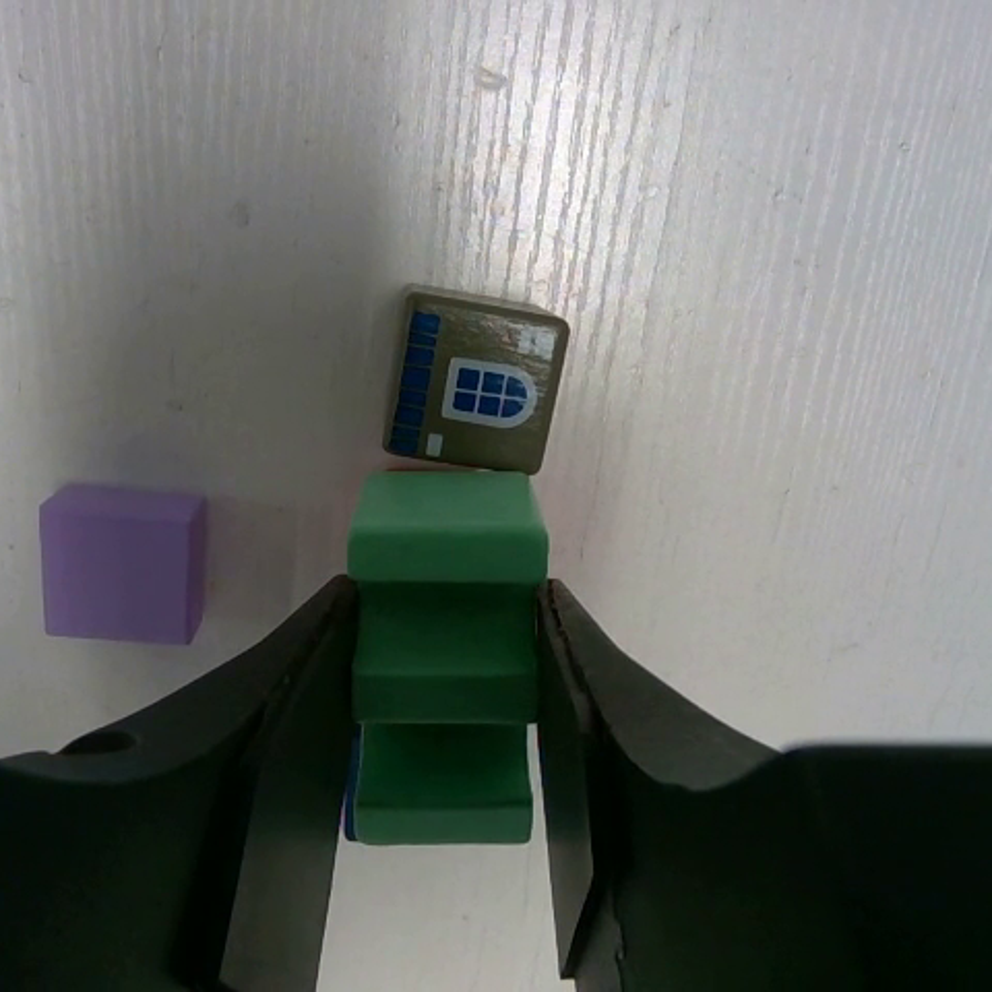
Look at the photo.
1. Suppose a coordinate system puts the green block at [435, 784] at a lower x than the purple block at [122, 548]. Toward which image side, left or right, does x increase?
Left
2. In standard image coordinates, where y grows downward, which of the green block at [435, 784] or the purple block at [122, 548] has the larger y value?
The green block
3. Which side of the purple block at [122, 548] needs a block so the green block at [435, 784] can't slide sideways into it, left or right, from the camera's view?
Right
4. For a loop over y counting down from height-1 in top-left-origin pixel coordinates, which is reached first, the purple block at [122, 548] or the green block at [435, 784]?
The green block
